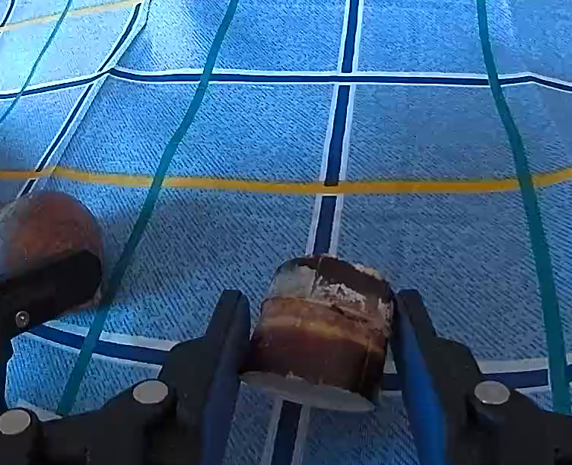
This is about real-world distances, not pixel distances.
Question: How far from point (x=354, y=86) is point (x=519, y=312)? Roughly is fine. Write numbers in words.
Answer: One hundred forty-two millimetres.

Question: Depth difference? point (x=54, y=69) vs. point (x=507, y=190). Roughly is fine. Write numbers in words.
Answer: One hundred twenty millimetres.

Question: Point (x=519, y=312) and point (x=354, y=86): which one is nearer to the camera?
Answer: Point (x=519, y=312).

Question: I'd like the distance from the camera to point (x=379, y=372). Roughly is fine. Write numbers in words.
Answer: Ninety-seven millimetres.

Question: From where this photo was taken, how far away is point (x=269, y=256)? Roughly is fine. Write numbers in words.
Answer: One hundred seventy millimetres.

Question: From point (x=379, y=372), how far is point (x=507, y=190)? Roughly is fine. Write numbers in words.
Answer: One hundred five millimetres.

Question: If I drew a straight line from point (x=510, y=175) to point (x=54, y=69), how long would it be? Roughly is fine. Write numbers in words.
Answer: Two hundred ninety-four millimetres.

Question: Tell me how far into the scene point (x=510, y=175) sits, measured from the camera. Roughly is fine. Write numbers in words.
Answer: One hundred seventy millimetres.

